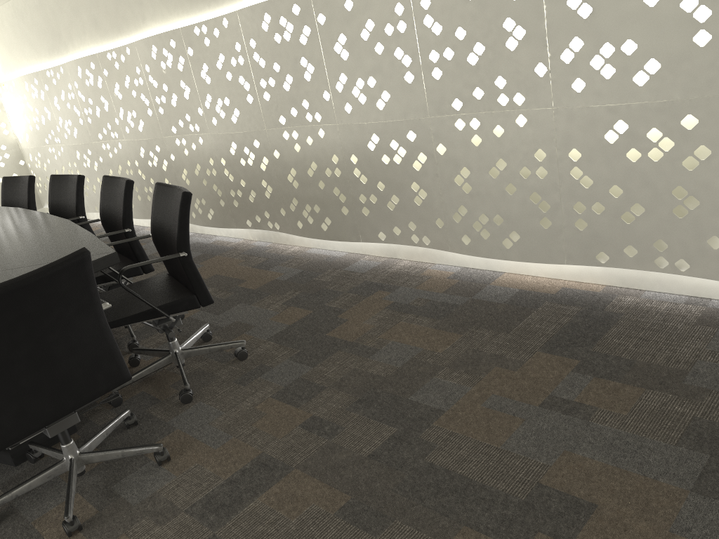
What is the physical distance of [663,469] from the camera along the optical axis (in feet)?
5.18

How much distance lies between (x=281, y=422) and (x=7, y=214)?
2081 millimetres

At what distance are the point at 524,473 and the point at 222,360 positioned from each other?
4.69 ft

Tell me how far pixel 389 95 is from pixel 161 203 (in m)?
1.19

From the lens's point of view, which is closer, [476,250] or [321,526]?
[321,526]

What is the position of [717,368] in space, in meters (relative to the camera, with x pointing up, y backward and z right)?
(-0.31, -1.92, 1.10)

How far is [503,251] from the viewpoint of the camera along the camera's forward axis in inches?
109

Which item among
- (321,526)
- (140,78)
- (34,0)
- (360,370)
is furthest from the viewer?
(34,0)

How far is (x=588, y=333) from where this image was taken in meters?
2.26

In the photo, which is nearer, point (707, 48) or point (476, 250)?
point (707, 48)

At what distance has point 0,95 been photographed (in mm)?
6284

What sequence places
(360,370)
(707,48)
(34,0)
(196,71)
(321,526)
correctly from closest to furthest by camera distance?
(321,526)
(707,48)
(360,370)
(196,71)
(34,0)

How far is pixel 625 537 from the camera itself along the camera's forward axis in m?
1.41

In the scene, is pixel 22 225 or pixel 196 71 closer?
pixel 22 225

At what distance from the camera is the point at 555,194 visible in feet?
8.24

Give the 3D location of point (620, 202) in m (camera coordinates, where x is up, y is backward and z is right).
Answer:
(0.25, -2.35, 0.98)

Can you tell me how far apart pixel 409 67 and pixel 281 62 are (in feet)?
2.81

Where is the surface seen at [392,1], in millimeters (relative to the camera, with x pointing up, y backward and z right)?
(1160, -2696, 141)

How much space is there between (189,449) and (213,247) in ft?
7.91

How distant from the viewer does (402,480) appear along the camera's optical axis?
5.66 ft

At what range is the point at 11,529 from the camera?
1.86 meters

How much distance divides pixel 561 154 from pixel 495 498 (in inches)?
55.2

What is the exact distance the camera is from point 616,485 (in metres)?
1.56
